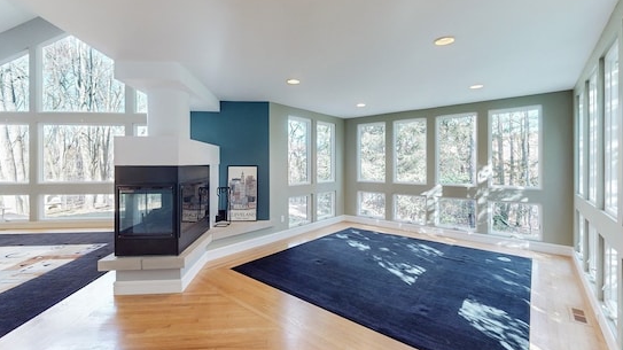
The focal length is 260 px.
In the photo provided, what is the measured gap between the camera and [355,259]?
13.3 ft

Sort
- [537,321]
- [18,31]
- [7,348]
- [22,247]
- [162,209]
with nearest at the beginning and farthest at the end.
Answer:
[7,348]
[537,321]
[162,209]
[22,247]
[18,31]

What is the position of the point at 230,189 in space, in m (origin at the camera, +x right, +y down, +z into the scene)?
(-1.49, 0.26, 4.80)

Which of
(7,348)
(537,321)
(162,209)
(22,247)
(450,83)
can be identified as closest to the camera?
(7,348)

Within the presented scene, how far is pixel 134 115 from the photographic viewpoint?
606 cm

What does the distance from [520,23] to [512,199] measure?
358 cm

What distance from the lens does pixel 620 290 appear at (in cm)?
200

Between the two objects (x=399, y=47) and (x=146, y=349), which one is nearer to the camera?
(x=146, y=349)

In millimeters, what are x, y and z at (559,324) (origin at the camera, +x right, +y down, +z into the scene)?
(2251, 1347, 2482)

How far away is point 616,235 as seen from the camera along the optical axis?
79.6 inches

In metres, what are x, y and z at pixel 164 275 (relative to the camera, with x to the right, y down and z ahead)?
(-1.69, 1.15, 3.06)

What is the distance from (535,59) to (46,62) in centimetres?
908

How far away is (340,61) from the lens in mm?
2907

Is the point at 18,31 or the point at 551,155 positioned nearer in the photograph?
the point at 551,155

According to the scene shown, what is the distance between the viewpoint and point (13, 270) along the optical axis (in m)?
3.54

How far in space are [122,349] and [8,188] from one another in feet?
20.8

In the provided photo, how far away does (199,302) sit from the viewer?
2.81 metres

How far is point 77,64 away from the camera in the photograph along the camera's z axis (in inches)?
233

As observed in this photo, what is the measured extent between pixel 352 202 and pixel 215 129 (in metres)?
3.79

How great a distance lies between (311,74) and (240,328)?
2.89 m

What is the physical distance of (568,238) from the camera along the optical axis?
427 cm

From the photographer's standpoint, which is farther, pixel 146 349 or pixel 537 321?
pixel 537 321

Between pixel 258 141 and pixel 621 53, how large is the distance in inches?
173
